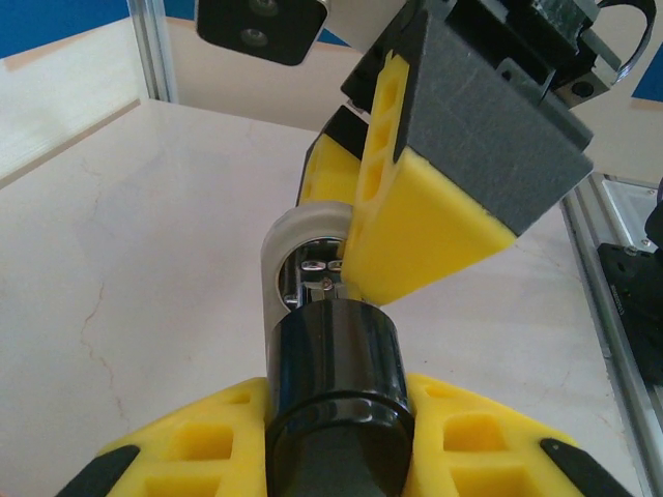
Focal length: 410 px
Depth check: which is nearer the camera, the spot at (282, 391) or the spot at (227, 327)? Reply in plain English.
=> Going with the spot at (282, 391).
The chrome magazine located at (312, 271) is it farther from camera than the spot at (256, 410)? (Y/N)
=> Y
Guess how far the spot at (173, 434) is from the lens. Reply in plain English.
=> It's about 6.8 cm away.
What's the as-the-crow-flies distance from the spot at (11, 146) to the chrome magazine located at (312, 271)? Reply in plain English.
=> Estimated: 59.2 cm.
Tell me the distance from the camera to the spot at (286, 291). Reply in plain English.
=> Estimated at 11.7 cm.
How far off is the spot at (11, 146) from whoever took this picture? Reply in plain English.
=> Roughly 52.0 cm from the viewpoint.
